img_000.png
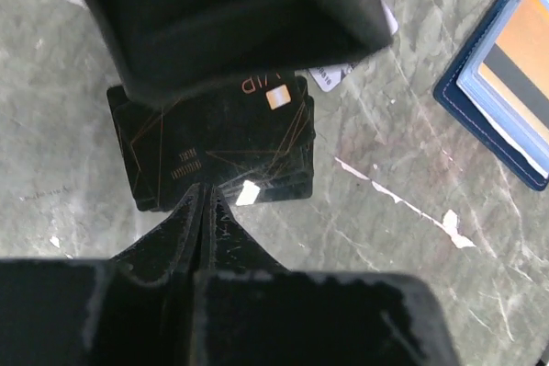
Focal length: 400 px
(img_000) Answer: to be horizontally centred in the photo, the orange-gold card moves left.
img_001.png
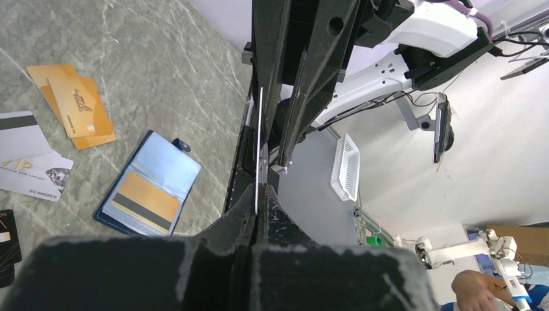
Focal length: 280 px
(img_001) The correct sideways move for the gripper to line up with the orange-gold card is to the left.
